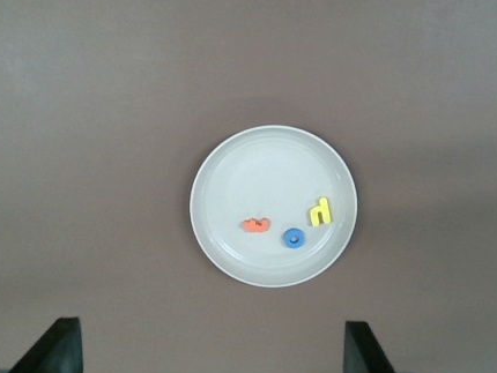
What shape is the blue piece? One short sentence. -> The blue piece is round, like a small ring.
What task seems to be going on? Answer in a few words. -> Picking or placing small pieces on a plate
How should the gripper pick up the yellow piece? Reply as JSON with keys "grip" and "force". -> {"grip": "pinch it from above by its sides", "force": "gentle"}
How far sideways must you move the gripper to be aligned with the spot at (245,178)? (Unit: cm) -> Should be 1.3 centimeters to the right.
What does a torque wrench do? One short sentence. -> It tightens a bolt or nut to a chosen torque.
